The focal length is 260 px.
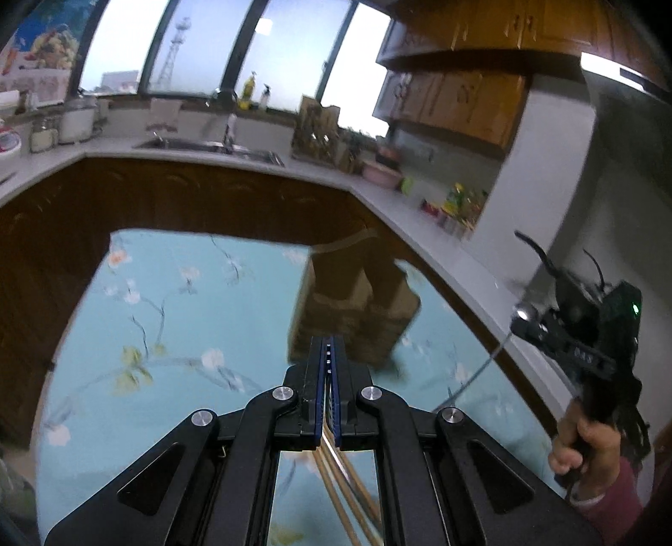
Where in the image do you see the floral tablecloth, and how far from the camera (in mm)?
(166,336), 298 mm

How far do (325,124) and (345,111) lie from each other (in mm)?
448

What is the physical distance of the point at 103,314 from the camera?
270mm

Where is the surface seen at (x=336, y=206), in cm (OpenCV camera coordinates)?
(0.4, -35.7, 137.9)

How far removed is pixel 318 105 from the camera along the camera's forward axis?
1.36 meters

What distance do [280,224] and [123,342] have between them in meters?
1.13

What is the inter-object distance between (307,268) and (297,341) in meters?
0.10

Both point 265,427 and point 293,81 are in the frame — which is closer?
point 265,427

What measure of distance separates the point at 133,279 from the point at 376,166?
1579 mm

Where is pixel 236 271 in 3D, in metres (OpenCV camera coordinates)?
(-0.190, -0.002, 0.477)

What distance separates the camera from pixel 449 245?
0.98m

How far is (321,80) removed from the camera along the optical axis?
61.23 inches

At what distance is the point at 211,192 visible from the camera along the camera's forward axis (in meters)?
1.11

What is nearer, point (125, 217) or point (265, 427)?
point (265, 427)

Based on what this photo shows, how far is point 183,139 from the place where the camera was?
1319 millimetres

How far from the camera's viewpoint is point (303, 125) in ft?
4.58

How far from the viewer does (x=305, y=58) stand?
4.684 ft

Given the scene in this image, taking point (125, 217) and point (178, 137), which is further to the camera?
point (178, 137)
